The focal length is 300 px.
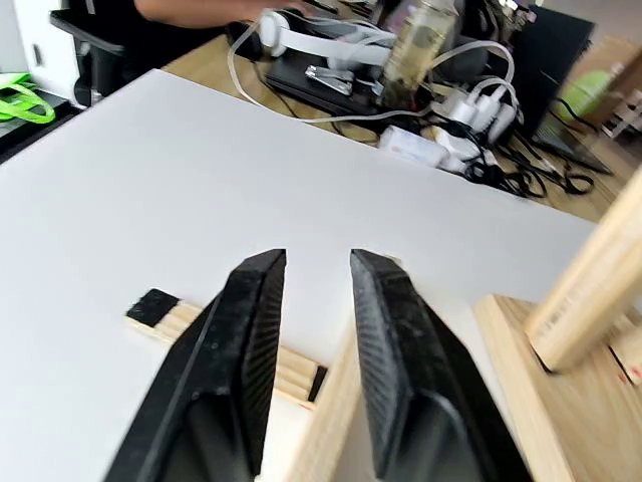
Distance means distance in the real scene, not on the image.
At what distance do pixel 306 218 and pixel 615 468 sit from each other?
0.290 m

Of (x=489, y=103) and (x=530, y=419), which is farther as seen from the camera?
(x=489, y=103)

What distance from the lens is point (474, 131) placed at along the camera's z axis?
531mm

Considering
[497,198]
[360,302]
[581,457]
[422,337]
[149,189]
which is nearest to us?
[422,337]

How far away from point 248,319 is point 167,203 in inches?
9.68

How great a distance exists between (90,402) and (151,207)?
0.511 ft

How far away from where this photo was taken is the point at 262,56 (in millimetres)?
558

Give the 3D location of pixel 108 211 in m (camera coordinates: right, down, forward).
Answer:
(-0.171, -0.031, 0.247)

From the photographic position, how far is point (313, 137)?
431mm

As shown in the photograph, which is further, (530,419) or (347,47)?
(347,47)

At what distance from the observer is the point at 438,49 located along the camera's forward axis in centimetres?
47.5

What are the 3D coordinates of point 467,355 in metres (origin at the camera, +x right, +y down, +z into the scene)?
(0.029, 0.021, 0.060)

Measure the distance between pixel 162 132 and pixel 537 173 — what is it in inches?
25.81

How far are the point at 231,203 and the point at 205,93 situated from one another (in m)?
0.225

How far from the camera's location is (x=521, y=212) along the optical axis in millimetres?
453

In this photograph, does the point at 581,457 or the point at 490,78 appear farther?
the point at 490,78

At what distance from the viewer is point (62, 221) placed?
229 mm

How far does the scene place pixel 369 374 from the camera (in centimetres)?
6.9

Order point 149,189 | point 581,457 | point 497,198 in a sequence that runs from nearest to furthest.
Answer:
point 581,457 < point 149,189 < point 497,198

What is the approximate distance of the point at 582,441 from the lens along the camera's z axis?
19.4 centimetres

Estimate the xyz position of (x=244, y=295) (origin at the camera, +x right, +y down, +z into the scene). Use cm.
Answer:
(-1.7, 1.0, 6.8)

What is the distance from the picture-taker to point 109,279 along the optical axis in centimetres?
20.9
